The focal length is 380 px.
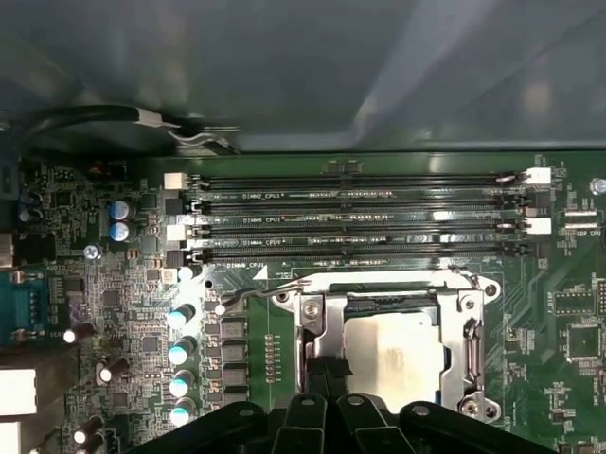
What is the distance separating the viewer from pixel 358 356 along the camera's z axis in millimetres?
161

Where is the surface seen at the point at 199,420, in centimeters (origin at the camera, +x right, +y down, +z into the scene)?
(-2.8, 5.3, 10.4)

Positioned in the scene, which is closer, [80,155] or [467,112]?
[467,112]

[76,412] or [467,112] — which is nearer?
[467,112]

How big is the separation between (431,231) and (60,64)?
14.4 centimetres

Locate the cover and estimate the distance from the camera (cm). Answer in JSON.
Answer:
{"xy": [471, 331], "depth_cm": 16.3}

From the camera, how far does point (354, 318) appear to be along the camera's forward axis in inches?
6.32

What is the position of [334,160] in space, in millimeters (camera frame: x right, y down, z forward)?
(15, -31, 165)

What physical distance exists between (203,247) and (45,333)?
0.078 meters

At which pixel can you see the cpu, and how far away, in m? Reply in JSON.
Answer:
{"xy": [393, 355], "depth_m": 0.161}

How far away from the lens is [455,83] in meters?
0.093

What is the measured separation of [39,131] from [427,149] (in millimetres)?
143

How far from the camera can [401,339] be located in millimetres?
161

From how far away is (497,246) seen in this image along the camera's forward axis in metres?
0.167

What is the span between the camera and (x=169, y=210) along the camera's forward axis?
0.147 metres

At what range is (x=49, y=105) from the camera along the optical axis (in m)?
0.102

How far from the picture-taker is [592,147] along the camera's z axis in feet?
0.549

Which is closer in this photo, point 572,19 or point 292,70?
point 572,19

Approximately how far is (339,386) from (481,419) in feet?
0.258
